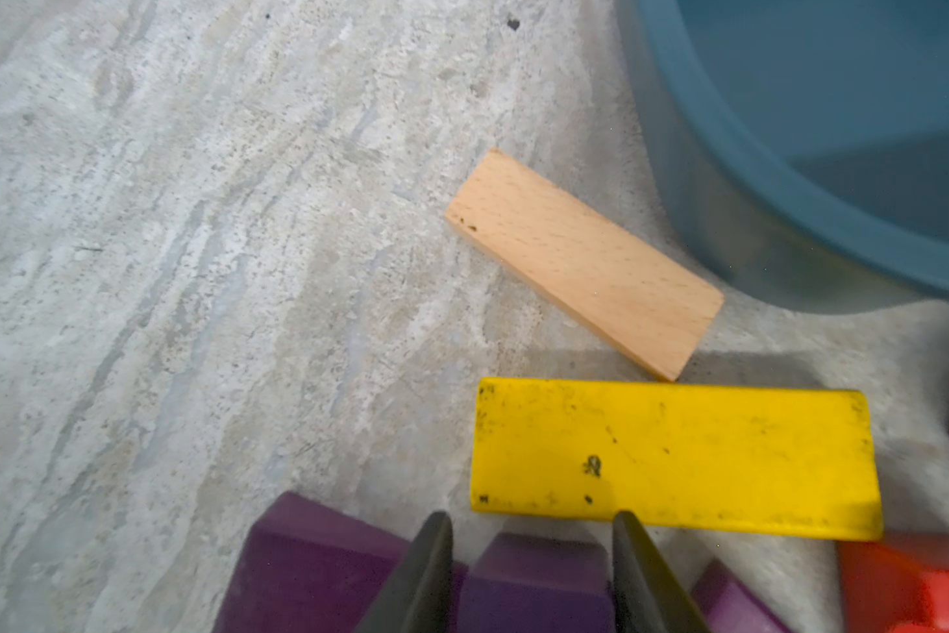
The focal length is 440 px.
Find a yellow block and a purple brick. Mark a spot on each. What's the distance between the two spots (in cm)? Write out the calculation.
Yellow block: pixel (726, 458), depth: about 9.7 cm
Purple brick: pixel (536, 599), depth: about 8.5 cm
Difference across the image: about 4.7 cm
Depth difference = 9.7 - 8.5 = 1.2 cm
Total distance = sqrt(difference across the image^2 + depth difference^2) = sqrt(4.7^2 + 1.2^2) = 4.9 cm
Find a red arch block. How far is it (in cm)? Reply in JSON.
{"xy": [942, 599], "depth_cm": 7.6}
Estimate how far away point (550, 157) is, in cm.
13.7
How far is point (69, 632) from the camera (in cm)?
12.3
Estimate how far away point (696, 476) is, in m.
0.097
